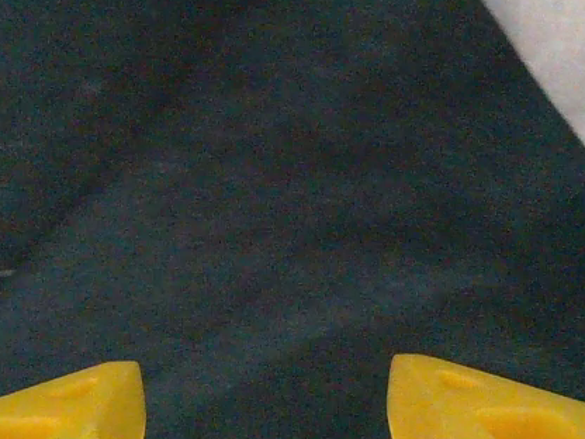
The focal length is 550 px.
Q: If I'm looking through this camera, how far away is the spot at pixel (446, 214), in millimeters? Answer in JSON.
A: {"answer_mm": 119}
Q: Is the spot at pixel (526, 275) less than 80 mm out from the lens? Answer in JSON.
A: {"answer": false}
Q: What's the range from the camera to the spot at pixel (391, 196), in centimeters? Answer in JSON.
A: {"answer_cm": 12.0}
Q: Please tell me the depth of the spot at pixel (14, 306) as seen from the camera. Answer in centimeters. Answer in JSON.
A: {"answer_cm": 15.7}
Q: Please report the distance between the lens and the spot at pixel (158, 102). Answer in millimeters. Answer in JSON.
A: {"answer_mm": 124}
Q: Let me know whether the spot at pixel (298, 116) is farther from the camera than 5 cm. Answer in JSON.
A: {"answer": true}
